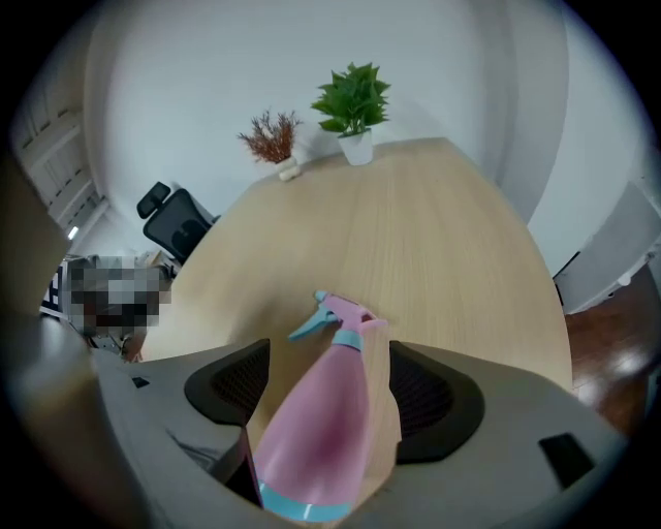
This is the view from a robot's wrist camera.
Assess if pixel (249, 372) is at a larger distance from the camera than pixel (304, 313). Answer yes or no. no
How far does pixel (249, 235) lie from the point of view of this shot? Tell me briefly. Measured from the camera, pixel (249, 235) is 470 millimeters away.
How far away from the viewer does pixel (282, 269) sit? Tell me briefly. From where the picture was taken, pixel (282, 269) is about 313 millimeters away.
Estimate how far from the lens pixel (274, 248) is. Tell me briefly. Along the camera's viewing axis, pixel (274, 248) is 368 millimeters out.
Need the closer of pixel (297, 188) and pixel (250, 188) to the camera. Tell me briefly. The nearer to the camera, of pixel (297, 188) and pixel (250, 188), is pixel (297, 188).
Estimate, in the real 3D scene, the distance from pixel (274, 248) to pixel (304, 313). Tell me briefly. As the crow flies, pixel (274, 248) to pixel (304, 313) is 201 millimeters.
